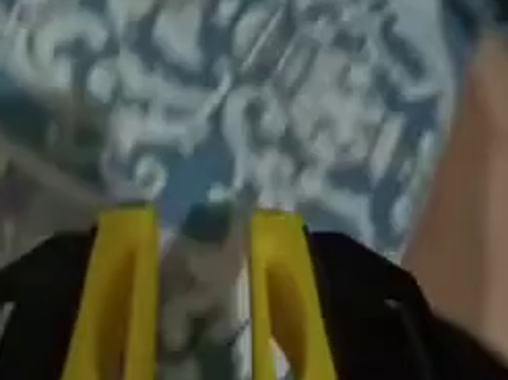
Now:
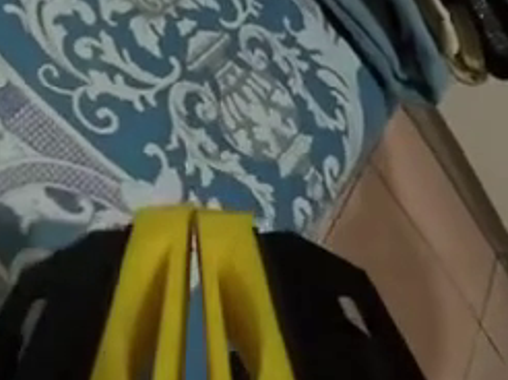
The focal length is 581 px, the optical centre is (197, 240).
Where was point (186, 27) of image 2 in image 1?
[228, 12]
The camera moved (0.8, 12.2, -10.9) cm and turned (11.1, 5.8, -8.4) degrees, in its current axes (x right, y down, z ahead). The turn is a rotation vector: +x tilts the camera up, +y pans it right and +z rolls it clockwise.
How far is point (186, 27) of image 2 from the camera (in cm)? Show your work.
Match in image 1: (228, 12)
Lens distortion: too large to triangulate
Estimated depth: about 54.2 cm
